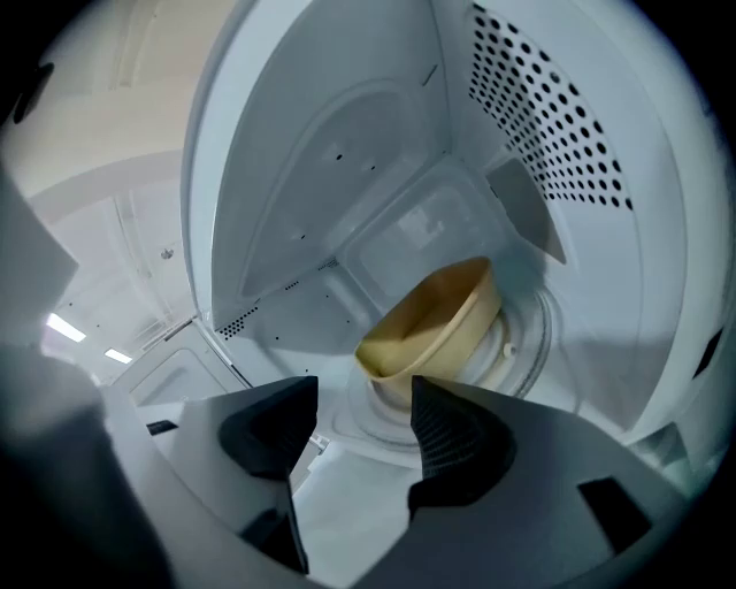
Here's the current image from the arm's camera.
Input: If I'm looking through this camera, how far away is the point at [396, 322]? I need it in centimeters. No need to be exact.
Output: Roughly 20 cm.
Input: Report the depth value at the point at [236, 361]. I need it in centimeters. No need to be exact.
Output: Roughly 17 cm.
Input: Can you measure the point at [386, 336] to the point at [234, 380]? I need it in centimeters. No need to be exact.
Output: Roughly 19 cm.
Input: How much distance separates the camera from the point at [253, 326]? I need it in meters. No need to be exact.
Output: Roughly 0.20 m.
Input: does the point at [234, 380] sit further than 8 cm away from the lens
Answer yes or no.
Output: Yes.
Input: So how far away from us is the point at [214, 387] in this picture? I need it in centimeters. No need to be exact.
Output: Roughly 14 cm.
